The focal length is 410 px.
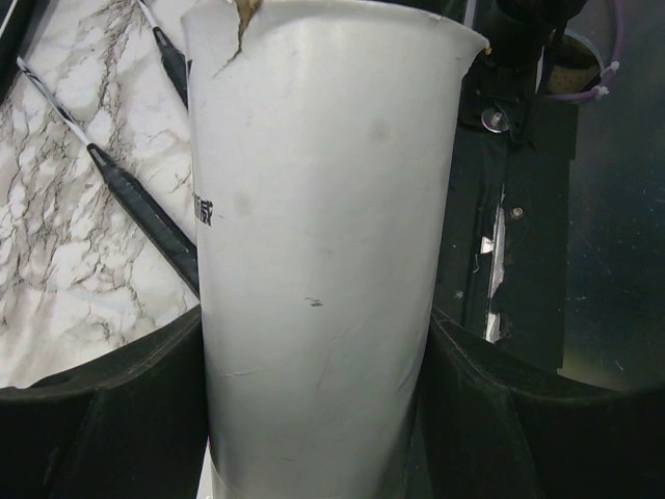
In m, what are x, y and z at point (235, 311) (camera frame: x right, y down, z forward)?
(-0.022, 0.012, 0.088)

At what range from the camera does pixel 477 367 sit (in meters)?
0.084

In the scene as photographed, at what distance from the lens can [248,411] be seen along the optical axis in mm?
94

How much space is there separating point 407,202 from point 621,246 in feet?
1.197

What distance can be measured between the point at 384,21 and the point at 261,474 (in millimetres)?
101

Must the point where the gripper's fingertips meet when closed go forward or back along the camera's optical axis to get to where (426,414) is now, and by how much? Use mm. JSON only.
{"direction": "back", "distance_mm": 34}

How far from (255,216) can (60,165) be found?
39.2cm

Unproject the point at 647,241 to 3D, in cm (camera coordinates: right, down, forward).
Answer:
(27.8, -1.1, 35.8)

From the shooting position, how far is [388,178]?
0.254ft

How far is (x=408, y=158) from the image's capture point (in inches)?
3.08

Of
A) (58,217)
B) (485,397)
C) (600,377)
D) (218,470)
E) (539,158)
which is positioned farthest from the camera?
(539,158)

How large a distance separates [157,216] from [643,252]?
42.1 centimetres

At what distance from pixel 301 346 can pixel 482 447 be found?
0.039m

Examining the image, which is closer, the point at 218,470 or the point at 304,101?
the point at 304,101

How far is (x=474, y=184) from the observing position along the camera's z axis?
0.377 m

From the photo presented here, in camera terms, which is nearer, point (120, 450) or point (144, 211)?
point (120, 450)

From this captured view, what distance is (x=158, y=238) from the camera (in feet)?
1.086

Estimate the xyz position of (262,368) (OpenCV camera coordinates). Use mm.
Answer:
(-16, 25, 88)

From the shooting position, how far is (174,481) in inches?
3.77

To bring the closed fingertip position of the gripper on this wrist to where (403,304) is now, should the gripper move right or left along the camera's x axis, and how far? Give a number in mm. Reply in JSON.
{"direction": "right", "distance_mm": 21}

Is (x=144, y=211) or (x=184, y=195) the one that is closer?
(x=144, y=211)

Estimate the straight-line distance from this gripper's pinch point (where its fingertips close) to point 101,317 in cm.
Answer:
26.1

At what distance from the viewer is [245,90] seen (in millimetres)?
73

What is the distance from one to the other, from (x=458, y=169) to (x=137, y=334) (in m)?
0.316

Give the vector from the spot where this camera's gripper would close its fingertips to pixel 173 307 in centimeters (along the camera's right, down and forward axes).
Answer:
(-12.7, 2.5, 18.5)

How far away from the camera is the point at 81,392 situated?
0.064 m

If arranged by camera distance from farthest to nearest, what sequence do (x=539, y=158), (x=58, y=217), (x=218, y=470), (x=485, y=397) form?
1. (x=539, y=158)
2. (x=58, y=217)
3. (x=218, y=470)
4. (x=485, y=397)
